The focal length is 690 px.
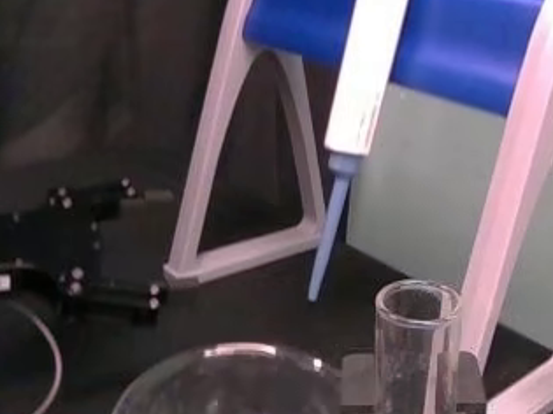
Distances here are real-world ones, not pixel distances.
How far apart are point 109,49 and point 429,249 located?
0.522 m

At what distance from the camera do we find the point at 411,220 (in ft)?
3.363

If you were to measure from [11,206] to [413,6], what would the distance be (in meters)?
0.507

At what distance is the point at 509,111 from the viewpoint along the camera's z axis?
0.348 m

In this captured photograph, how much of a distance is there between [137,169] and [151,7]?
0.658 feet

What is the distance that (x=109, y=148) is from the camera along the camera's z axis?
0.911 meters

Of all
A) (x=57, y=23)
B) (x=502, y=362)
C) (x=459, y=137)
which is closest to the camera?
(x=502, y=362)

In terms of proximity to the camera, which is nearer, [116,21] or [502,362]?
[502,362]

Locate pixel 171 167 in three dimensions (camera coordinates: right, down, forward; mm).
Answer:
(-126, -50, 865)

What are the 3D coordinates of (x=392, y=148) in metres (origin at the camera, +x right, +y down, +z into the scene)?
(0.173, -0.088, 1.015)

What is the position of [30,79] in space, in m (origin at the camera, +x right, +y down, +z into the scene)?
(-0.281, -0.148, 0.824)

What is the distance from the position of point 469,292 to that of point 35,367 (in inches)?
11.89

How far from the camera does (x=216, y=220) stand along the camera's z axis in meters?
0.732

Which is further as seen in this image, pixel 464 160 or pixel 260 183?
pixel 260 183

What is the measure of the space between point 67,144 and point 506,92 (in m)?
0.648

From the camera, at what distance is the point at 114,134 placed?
3.000 feet

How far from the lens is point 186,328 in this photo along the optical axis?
549 millimetres

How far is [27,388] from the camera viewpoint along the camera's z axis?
18.82 inches

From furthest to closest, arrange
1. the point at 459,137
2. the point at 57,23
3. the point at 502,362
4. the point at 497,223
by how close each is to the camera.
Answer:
the point at 459,137 > the point at 57,23 > the point at 502,362 > the point at 497,223

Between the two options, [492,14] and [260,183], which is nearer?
[492,14]

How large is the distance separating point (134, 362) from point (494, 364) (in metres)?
0.262

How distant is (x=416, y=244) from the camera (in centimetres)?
102.9

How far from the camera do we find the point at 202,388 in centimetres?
31.2
